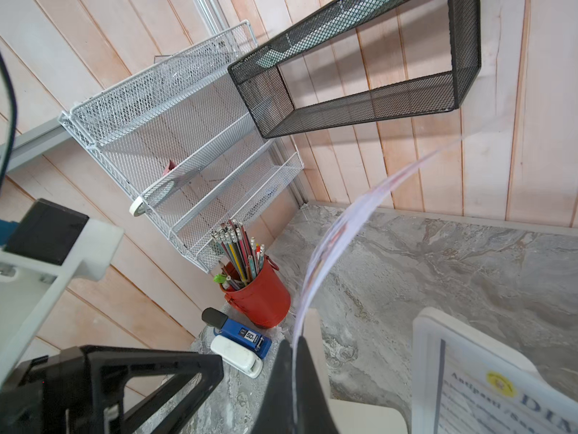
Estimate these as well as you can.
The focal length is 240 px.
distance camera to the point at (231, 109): 0.602 m.
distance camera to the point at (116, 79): 0.461 m.
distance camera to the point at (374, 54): 0.411 m.
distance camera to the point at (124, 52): 0.463 m.
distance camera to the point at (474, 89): 0.354 m.
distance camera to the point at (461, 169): 0.434 m.
